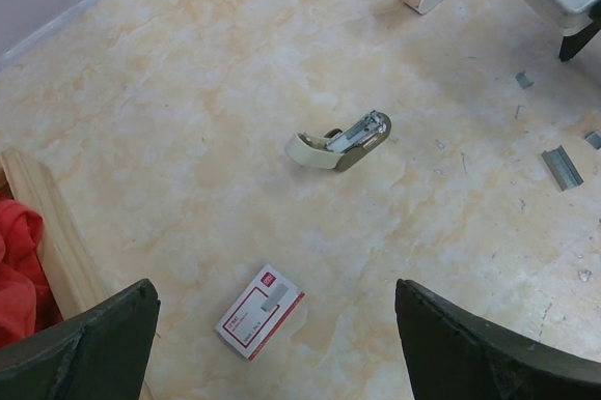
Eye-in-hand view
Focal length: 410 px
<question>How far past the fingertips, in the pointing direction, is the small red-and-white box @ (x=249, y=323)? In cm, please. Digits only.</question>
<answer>7.4</answer>
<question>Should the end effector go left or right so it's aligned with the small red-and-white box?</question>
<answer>left</answer>
